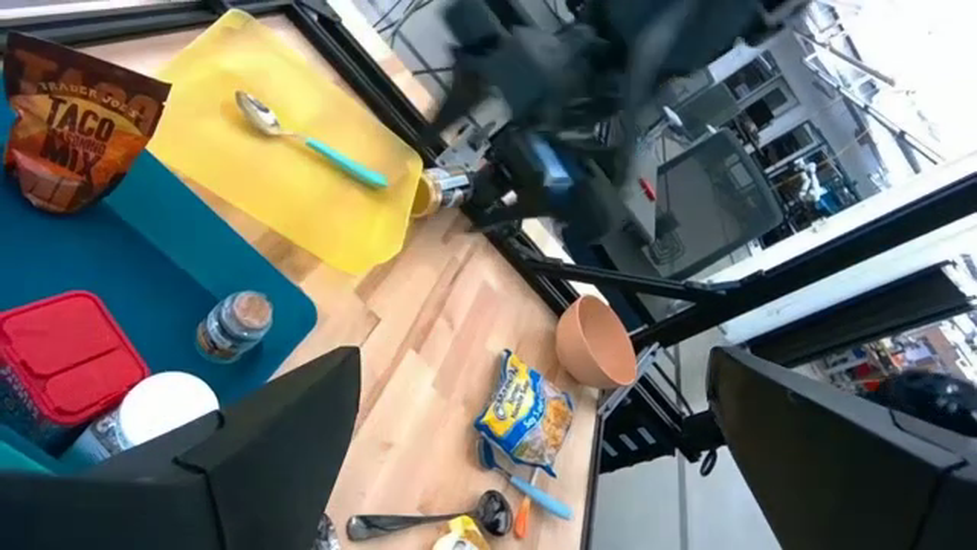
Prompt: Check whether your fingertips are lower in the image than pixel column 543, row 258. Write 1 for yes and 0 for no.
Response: 1.

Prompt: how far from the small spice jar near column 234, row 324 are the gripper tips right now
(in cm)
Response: Around 31.6 cm to the small spice jar near column 234, row 324.

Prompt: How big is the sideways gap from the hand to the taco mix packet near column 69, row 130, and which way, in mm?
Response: Something like 286 mm to the left.

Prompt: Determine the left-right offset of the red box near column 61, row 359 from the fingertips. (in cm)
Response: About 23.0 cm to the left, I think.

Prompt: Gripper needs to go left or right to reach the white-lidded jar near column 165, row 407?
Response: The white-lidded jar near column 165, row 407? left.

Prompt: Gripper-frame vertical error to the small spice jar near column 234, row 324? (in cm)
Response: The up/down move of the end effector in its own frame that lines it up with the small spice jar near column 234, row 324 is 9.7 cm down.

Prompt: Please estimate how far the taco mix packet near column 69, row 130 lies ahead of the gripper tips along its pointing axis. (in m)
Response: Looks like 0.234 m.

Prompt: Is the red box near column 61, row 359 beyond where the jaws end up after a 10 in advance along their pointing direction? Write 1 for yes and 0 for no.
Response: 0

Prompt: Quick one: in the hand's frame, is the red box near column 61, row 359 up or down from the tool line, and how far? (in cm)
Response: For the arm to point straight at the red box near column 61, row 359, its up/down shift in gripper coordinates is 6.8 cm down.

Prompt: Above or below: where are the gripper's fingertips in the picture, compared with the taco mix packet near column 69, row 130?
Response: The gripper's fingertips appear below the taco mix packet near column 69, row 130 in the picture.

